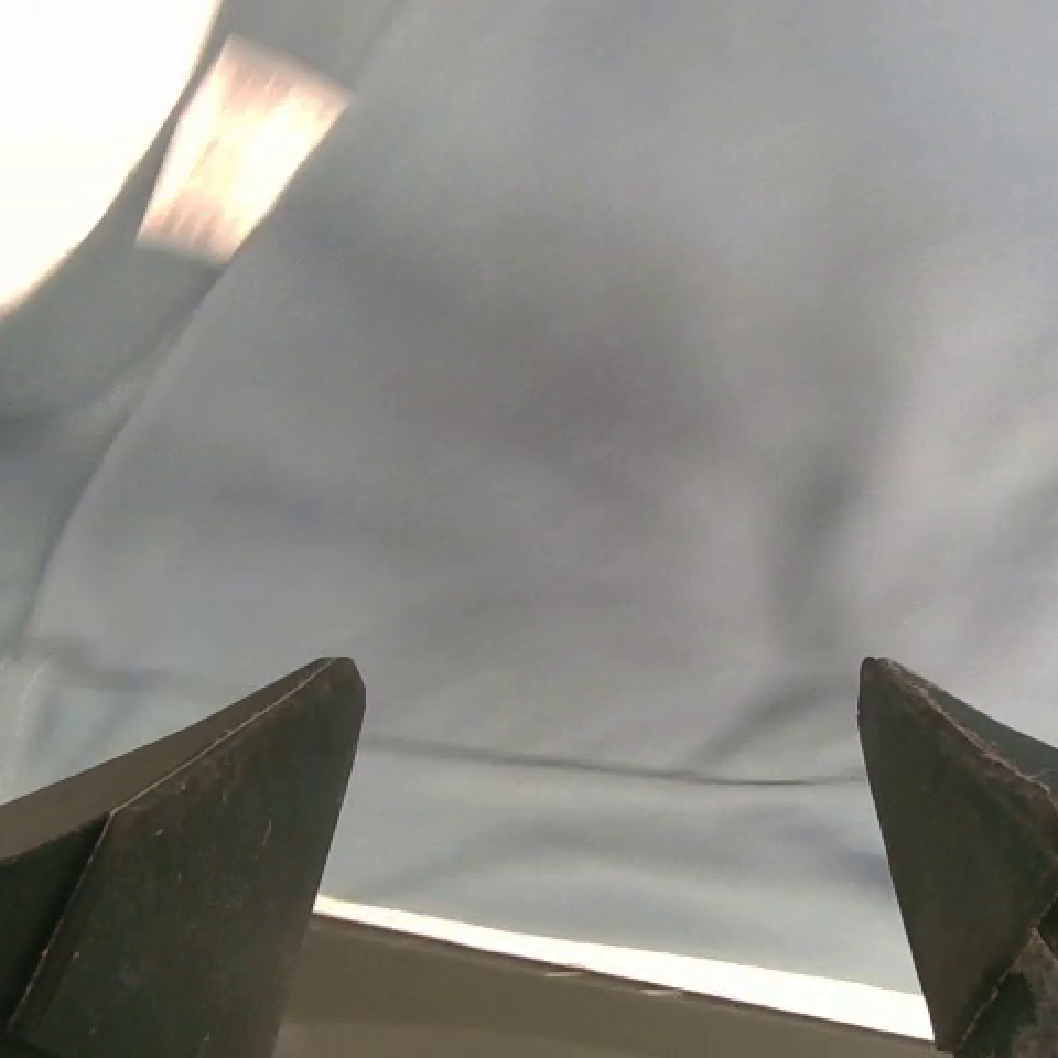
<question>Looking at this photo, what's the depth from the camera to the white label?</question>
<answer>~15.1 cm</answer>
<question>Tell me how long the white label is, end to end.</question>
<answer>~4.0 cm</answer>
